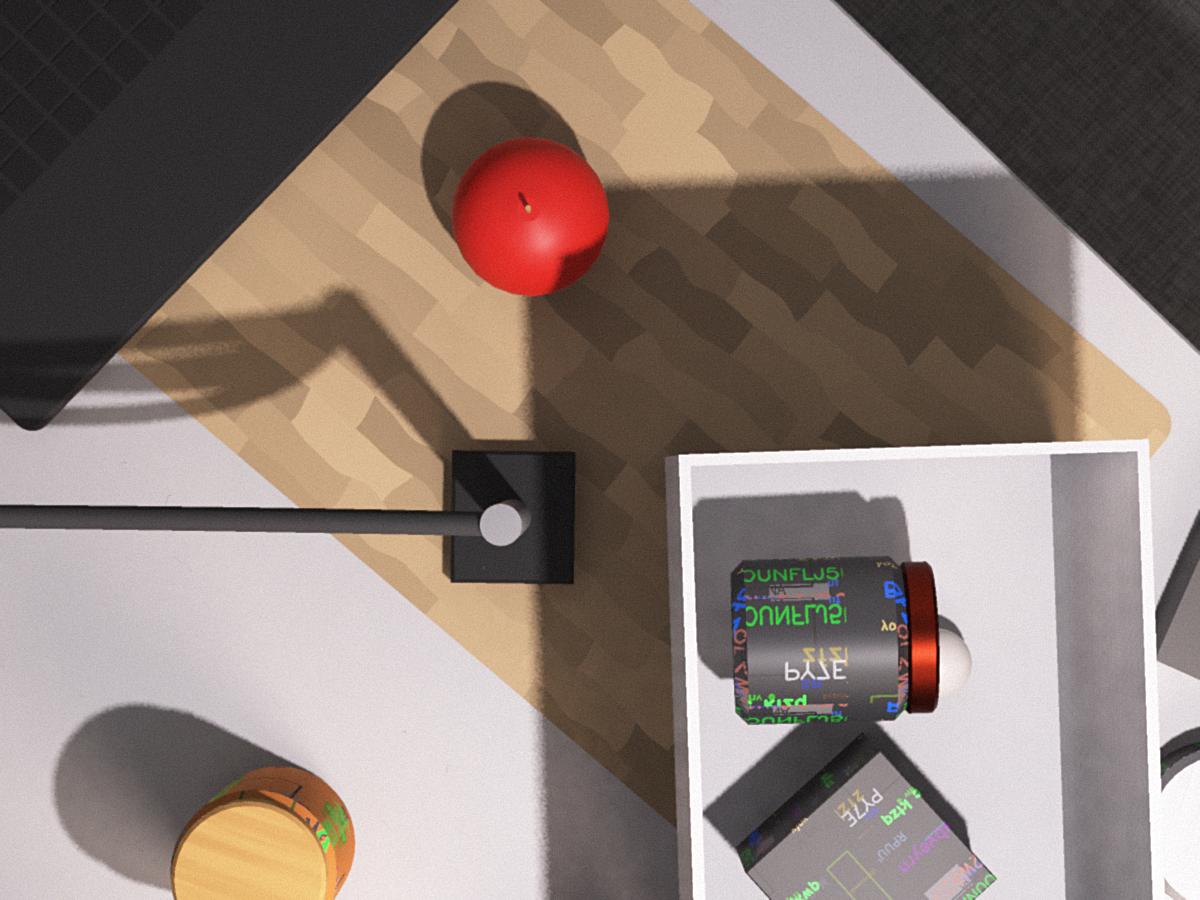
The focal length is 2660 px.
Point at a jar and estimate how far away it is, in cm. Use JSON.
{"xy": [834, 640], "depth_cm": 124.5}
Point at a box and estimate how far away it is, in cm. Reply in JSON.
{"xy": [860, 839], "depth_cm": 126.4}
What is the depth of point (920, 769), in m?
1.348
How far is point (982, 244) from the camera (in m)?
1.354
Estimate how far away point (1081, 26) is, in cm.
200.3
